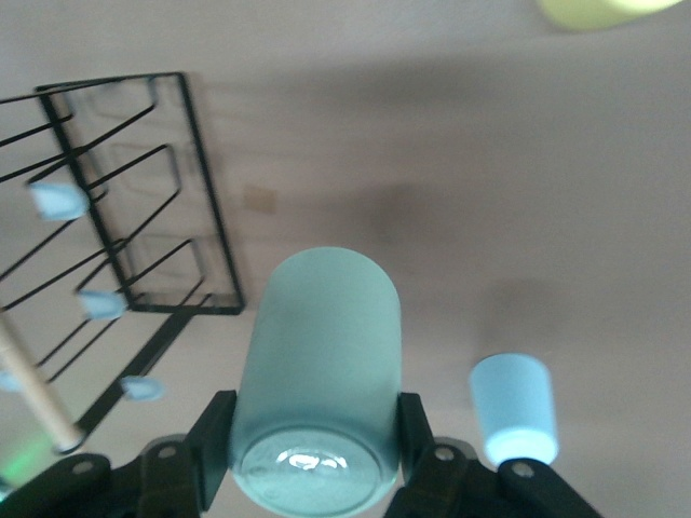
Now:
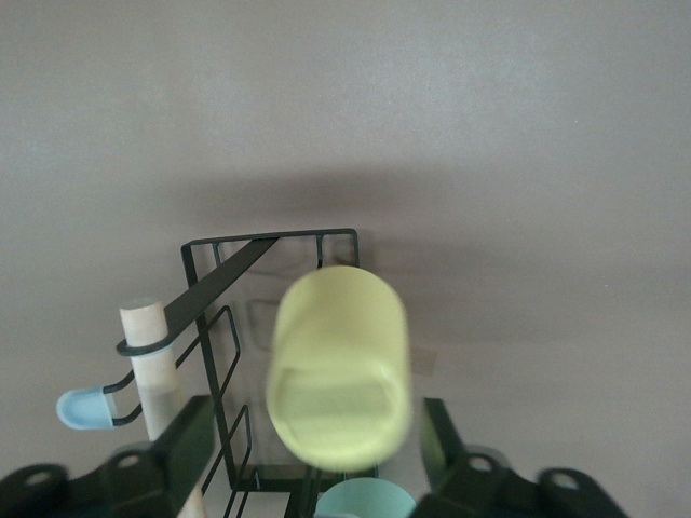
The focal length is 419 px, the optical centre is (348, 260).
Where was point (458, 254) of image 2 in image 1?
[279, 96]
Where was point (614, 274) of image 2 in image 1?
[426, 117]
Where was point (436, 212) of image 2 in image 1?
[253, 52]
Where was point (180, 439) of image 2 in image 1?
on the gripper
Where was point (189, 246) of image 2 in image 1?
[45, 90]
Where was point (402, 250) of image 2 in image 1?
[228, 93]
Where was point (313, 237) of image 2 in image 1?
[144, 80]
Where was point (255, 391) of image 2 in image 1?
[133, 227]
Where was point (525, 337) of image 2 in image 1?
[350, 180]
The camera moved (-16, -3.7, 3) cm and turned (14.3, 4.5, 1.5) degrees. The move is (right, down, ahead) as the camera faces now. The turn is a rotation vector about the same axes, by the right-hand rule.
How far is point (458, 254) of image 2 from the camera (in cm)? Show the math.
In image 1: (279, 96)
Lens distortion: small
With the camera's turn undone = (279, 96) rotated by (-14.3, -4.5, -1.5) degrees = (247, 209)
Disparity in x = 247 - 458 = -211 px
Pixels from centre = 247 - 348 = -101 px
Depth = (focal length × move right - pixels from centre × move ahead) / disparity = (419 × (-16) - (-101) × 3) / (-211) = (-6704 - (-303)) / (-211) = -6401 / (-211) = 30.3 cm
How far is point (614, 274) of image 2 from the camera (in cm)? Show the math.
In image 1: (426, 117)
Lens distortion: small
With the camera's turn undone = (426, 117) rotated by (-14.3, -4.5, -1.5) degrees = (387, 226)
Disparity in x = 387 - 614 = -227 px
Pixels from centre = 387 - 348 = 39 px
Depth = (focal length × move right - pixels from centre × move ahead) / disparity = (419 × (-16) - 39 × 3) / (-227) = (-6704 - 117) / (-227) = -6821 / (-227) = 30.0 cm
